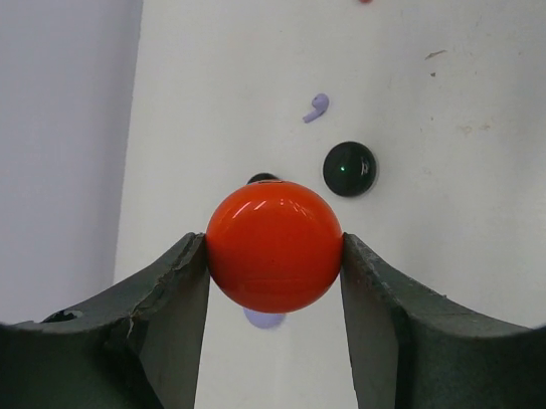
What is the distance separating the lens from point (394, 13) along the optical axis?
33.2 centimetres

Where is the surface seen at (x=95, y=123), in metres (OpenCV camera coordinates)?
(-0.271, -0.124, 0.598)

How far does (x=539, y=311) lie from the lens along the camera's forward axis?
259 millimetres

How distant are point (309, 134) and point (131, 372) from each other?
0.337m

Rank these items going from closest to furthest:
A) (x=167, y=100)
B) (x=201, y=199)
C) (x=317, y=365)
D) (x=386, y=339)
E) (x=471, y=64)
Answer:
(x=386, y=339) → (x=471, y=64) → (x=317, y=365) → (x=201, y=199) → (x=167, y=100)

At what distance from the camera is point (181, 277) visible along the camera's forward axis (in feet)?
0.342

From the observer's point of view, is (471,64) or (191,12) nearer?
(471,64)

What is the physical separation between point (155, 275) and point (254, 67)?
38.0 centimetres

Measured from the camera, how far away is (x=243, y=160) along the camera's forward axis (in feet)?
1.462

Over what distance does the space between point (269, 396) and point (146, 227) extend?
29.5 cm

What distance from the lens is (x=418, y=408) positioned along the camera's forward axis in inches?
2.68

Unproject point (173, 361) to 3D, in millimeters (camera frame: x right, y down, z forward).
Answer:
(-25, 39, 99)

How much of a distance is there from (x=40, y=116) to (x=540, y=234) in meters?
0.591

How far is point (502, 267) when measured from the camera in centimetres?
27.4

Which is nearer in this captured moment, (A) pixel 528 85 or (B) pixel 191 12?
(A) pixel 528 85

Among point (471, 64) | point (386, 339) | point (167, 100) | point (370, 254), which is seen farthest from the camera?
point (167, 100)

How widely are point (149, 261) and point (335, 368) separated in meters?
0.319

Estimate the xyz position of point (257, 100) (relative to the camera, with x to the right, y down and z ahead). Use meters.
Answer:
(-0.017, -0.115, 0.434)

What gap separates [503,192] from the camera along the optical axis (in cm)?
27.5

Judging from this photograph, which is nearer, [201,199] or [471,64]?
[471,64]

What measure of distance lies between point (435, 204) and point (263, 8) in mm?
288

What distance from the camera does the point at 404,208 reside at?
322mm

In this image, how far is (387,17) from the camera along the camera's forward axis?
1.104 feet
